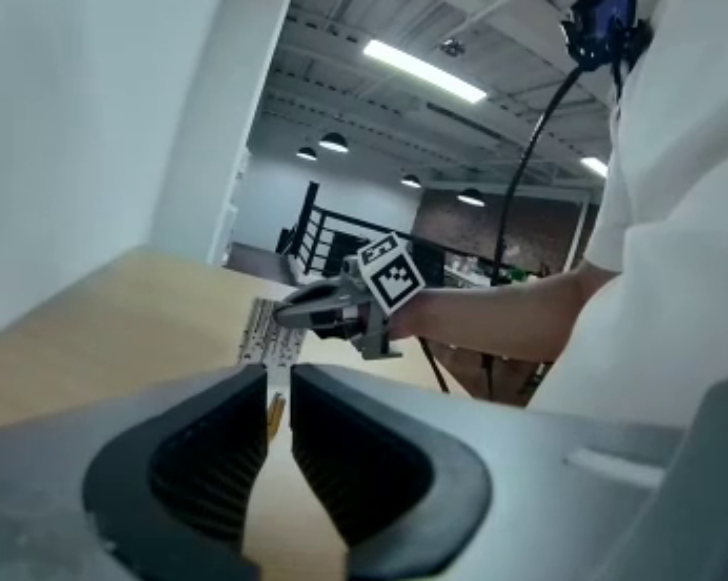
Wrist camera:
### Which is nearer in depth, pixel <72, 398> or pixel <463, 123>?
Pixel <72, 398>.

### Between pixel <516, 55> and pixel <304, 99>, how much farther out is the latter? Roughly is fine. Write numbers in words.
Three feet.

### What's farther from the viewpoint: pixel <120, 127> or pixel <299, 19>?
Pixel <299, 19>.

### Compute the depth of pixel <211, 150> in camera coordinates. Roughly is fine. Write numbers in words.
Four feet.

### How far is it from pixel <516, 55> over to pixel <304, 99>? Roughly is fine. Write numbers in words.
Eight feet.

